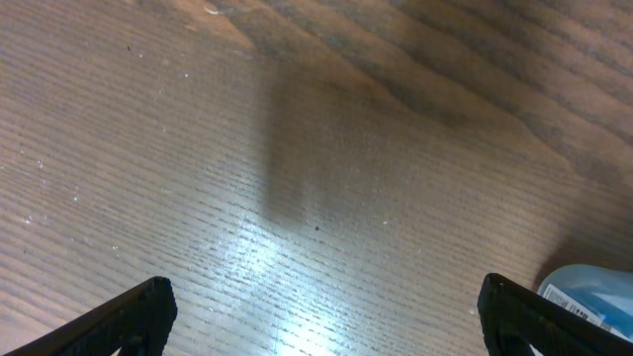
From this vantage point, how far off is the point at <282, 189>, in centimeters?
Roughly 16.0 centimeters.

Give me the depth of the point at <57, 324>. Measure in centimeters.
It's about 17.5 centimeters away.

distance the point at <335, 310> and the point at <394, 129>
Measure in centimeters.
I'd say 9.7 centimeters.

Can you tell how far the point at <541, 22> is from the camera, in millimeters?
Roughly 144 millimeters from the viewpoint.

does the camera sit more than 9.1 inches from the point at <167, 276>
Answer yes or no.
No

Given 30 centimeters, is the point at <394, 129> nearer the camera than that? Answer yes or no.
Yes

